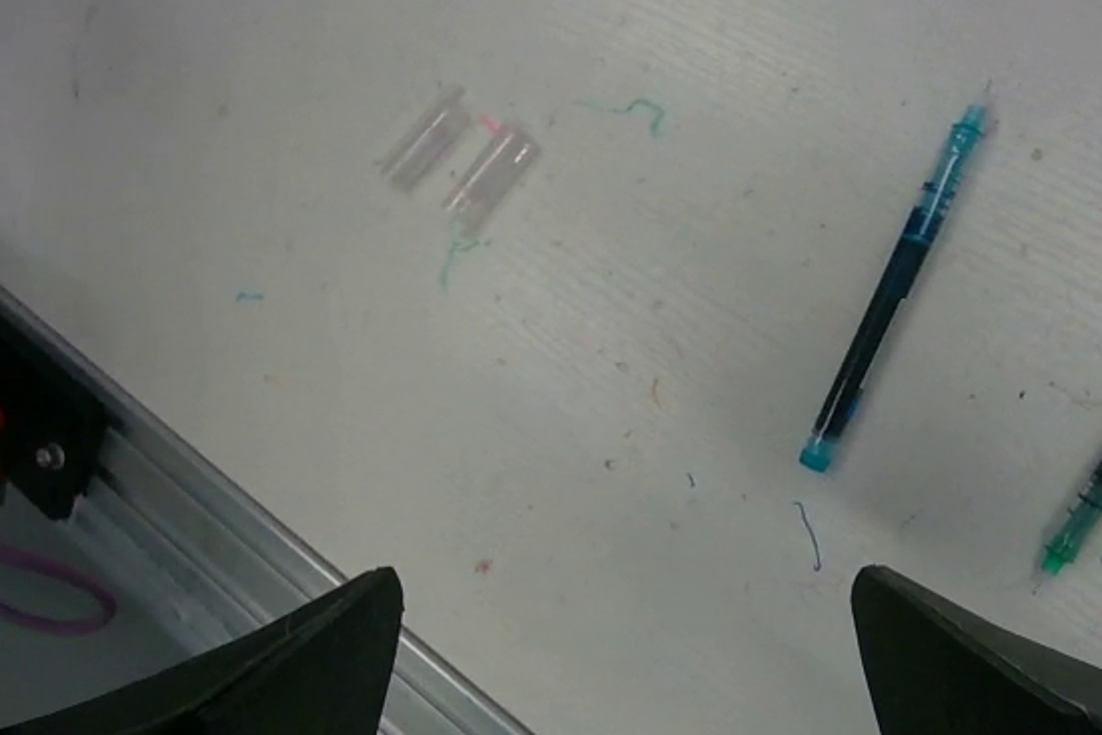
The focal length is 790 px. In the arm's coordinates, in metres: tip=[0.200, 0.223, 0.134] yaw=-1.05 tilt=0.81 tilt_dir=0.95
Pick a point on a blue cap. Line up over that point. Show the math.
Blue cap: at (820, 451)
Spot straight below the gripper: (777, 439)
Error right in the picture ≈ 0.015 m
Error up in the picture ≈ -0.002 m
Picture right, in the arm's axes = (cos(yaw), sin(yaw)) = (cos(-1.05), sin(-1.05)) = (0.498, -0.867)
Picture up, in the arm's axes = (-sin(yaw), cos(yaw)) = (0.867, 0.498)
Move = error right × picture right + error up × picture up = 0.015 × (0.498, -0.867) + (-0.002) × (0.867, 0.498) = (0.006, -0.014) m
Target = tip + move = (0.200, 0.223) + (0.006, -0.014) = (0.206, 0.209) m
Distance to move = √(0.006² + (-0.014)²) = 0.015 m
Lined up before moving (within 0.02 m)? 0.015 < 0.02, so yes
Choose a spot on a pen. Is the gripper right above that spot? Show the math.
Pen: at (922, 227)
Spot straight below the gripper: (777, 439)
Error right in the picture ≈ 0.043 m
Error up in the picture ≈ 0.067 m
Picture right, in the arm's axes = (cos(yaw), sin(yaw)) = (cos(-1.05), sin(-1.05)) = (0.498, -0.867)
Picture up, in the arm's axes = (-sin(yaw), cos(yaw)) = (0.867, 0.498)
Move = error right × picture right + error up × picture up = 0.043 × (0.498, -0.867) + 0.067 × (0.867, 0.498) = (0.080, -0.004) m
Target = tip + move = (0.200, 0.223) + (0.080, -0.004) = (0.280, 0.219) m
Distance to move = √(0.080² + (-0.004)²) = 0.080 m
Lined up (within 0.02 m)? 0.080 ≥ 0.02, so no
